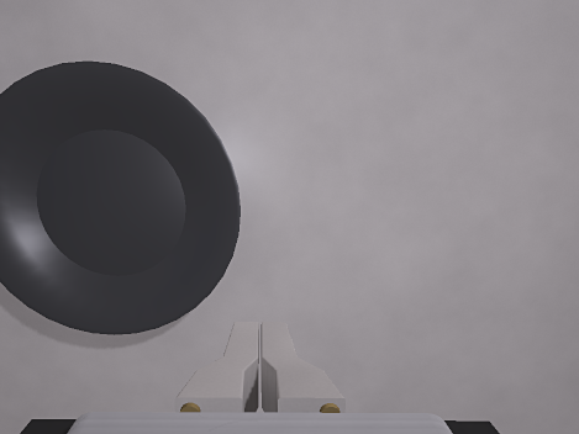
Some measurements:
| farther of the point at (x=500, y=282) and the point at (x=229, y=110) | The point at (x=500, y=282) |
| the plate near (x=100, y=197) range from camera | 23.3 centimeters |
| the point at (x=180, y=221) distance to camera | 24.2 centimeters |
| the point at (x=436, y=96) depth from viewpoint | 24.4 centimeters |
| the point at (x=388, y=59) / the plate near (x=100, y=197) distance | 22.7 centimeters |
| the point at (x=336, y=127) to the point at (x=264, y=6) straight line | 9.3 centimeters |
